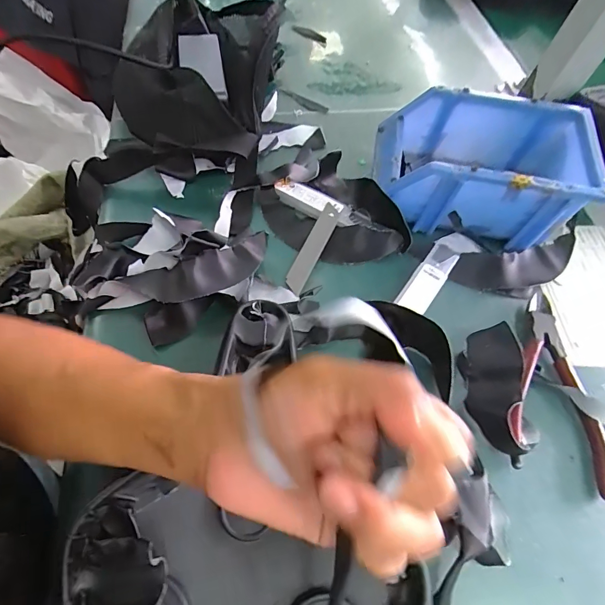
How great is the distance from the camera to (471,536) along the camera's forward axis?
10.19 inches

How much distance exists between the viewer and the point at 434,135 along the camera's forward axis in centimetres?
44.2

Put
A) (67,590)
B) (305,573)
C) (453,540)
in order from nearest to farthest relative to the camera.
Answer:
(67,590) < (305,573) < (453,540)

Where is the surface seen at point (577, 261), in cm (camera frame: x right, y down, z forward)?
(25.8, -3.8, 42.0)

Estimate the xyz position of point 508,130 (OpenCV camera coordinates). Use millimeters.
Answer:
(201, -171, 432)

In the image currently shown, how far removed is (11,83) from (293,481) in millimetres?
1185

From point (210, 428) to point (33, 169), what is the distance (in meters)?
1.097

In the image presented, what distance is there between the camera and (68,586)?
170 mm

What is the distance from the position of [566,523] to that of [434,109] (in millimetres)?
372

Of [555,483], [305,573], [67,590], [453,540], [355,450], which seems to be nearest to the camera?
[355,450]

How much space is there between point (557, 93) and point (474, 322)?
0.334 meters

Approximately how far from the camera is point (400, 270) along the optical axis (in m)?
0.373

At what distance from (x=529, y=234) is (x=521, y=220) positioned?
15mm

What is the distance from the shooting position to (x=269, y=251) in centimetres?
36.7

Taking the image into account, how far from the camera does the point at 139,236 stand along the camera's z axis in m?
0.352

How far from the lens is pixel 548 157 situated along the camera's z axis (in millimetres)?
449

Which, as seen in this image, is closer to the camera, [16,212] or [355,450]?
[355,450]

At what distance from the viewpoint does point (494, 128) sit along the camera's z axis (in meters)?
0.432

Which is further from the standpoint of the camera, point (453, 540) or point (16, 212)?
point (16, 212)

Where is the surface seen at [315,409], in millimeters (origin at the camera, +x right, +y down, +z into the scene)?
(3, 41, 147)

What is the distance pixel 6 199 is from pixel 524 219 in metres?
1.049

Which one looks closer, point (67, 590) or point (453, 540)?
point (67, 590)

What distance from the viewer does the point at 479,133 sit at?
438 millimetres
